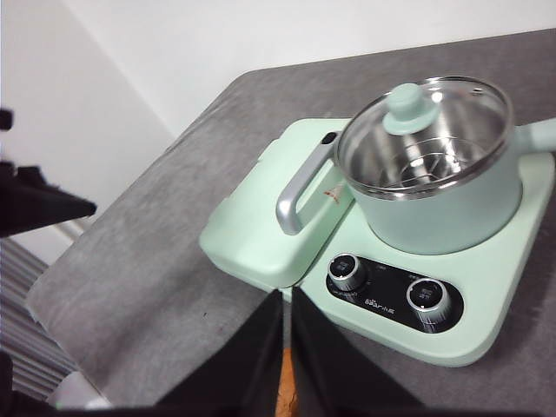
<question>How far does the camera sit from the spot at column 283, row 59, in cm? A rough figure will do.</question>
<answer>I'd say 101 centimetres.</answer>
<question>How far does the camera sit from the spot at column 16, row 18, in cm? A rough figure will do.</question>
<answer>I'd say 125 centimetres.</answer>
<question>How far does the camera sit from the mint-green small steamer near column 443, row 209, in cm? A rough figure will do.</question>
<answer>I'd say 33 centimetres.</answer>
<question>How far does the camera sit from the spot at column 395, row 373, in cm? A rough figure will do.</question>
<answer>I'd say 37 centimetres.</answer>
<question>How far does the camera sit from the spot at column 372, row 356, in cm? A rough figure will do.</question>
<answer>I'd say 39 centimetres.</answer>
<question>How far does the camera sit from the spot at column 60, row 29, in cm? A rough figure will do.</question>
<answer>I'd say 134 centimetres.</answer>
